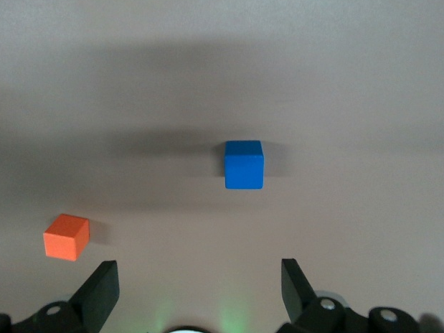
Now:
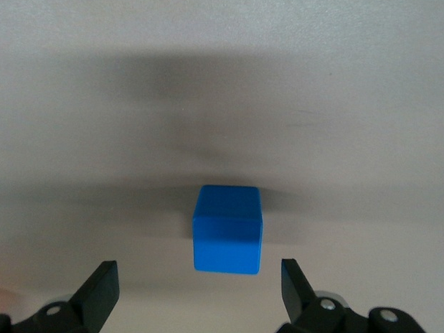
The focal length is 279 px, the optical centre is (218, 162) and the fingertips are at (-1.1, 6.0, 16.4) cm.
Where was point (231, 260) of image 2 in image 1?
[246, 180]
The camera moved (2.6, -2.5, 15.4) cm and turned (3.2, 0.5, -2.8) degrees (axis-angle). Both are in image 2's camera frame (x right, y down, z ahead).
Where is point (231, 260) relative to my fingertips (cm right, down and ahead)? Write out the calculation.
Match in image 1: (246, 180)
Lens distortion: small
Without the rotation = (246, 180) rotated by (-3.2, -0.5, 2.8) degrees = (242, 197)
Shift in y = 197 - 260 = -63 px
Pixels from centre = 197 - 162 = 35 px
Depth = (focal length * move down - pixels from centre * move ahead) / shift = (279 * (-2.5) - 35 * 15.4) / (-63) = (-697.5 - 539) / (-63) = -1236.5 / (-63) = 19.6 cm
Right of the camera = (x - centre x) * depth / focal length = (231 - 218) * 19.6 / 279 = 0.9 cm
Down from the camera = (y - centre y) * depth / focal length = (260 - 162) * 19.6 / 279 = 6.9 cm
Offset = (right, down, depth) - fingertips = (0.9, 6.9, 19.6) - (-1.1, 6.0, 16.4) = (2.0, 0.9, 3.2) cm
Between the fingers? no
